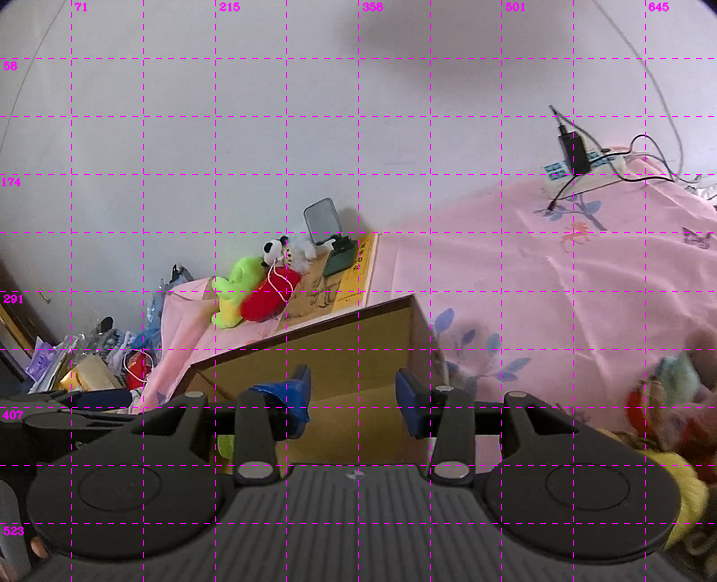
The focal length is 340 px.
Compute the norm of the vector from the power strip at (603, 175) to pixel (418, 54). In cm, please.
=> 38.2 centimeters.
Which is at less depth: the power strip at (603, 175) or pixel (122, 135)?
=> The power strip at (603, 175).
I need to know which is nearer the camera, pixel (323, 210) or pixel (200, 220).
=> Pixel (323, 210).
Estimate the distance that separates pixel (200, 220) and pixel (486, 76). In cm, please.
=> 71.8 centimeters.
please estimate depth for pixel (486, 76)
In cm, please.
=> 47.6 centimeters.
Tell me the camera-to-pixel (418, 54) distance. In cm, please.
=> 47.7 centimeters.
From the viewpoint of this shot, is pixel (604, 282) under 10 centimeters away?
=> No.
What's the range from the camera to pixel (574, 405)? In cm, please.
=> 23.0 centimeters.
